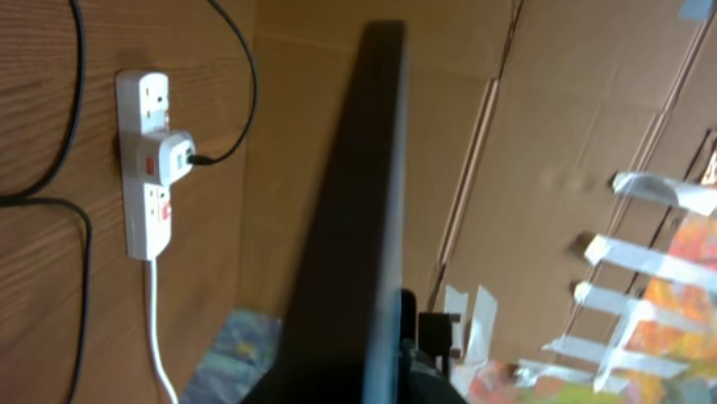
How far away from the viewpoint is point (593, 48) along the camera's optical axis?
2.400ft

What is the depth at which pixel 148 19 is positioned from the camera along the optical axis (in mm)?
438

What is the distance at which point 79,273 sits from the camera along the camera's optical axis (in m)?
0.399

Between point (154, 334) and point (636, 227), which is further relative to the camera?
point (636, 227)

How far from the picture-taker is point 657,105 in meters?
0.753

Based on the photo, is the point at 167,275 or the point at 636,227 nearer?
the point at 167,275

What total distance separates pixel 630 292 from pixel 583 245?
16.0cm

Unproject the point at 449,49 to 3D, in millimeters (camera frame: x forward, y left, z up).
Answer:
(754, -159, 267)

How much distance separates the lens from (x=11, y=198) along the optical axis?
1.007ft

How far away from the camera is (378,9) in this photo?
0.742m

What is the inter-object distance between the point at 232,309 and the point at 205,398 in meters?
0.310

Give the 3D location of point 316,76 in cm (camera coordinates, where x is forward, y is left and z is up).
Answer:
(78.7, 7.7, 22.7)

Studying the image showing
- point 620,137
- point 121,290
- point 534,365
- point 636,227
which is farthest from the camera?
point 534,365

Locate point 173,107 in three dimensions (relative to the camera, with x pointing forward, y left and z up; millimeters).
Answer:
(520, 225, 115)

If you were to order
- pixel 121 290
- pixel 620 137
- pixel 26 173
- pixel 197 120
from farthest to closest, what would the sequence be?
pixel 620 137, pixel 197 120, pixel 121 290, pixel 26 173

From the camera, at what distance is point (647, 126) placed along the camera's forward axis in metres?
0.767

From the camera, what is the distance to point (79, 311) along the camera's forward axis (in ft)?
1.341

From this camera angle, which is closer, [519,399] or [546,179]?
[546,179]

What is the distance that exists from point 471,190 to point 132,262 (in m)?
0.603

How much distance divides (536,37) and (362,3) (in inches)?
11.92

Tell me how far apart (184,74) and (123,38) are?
0.134 meters

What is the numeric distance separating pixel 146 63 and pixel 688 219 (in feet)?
3.133

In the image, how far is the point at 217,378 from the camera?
41.92 inches
